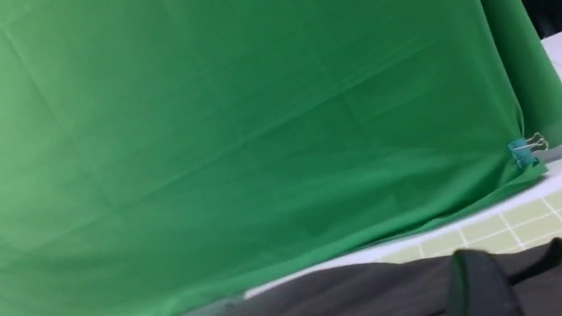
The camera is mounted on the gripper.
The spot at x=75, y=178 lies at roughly eighty centimetres from the camera.
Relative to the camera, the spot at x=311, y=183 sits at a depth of seventy-three centimetres.
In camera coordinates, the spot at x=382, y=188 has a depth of seventy centimetres.
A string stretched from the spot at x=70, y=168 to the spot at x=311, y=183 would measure thirty-three centimetres.
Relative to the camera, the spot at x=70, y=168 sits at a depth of eighty centimetres.
